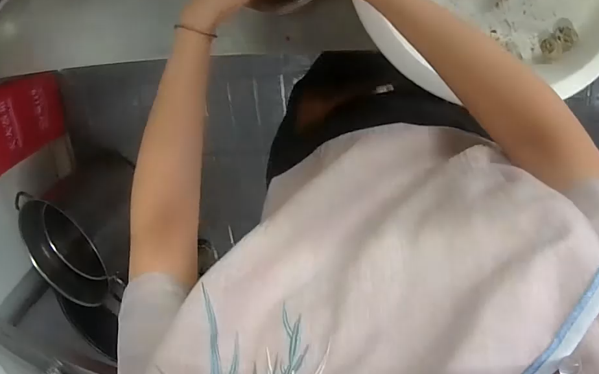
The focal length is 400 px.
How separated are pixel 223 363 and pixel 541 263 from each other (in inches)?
6.90

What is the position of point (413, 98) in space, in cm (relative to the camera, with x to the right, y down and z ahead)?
(14.1, -11.0, 47.4)

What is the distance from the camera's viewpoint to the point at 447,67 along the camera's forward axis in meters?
0.299

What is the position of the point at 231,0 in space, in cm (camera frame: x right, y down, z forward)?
(-7.0, -17.1, 34.5)

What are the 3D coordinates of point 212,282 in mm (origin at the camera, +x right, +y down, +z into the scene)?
(-52, 56, 224)

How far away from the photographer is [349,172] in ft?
0.930

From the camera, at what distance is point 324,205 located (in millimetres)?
270

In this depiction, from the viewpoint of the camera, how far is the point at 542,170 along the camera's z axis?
0.264 meters

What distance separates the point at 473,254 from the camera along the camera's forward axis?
0.198m

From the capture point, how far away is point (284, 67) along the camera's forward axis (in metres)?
1.308

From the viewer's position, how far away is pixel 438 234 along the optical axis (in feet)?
0.731

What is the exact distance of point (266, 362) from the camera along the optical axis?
204mm

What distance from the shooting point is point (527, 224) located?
187 mm
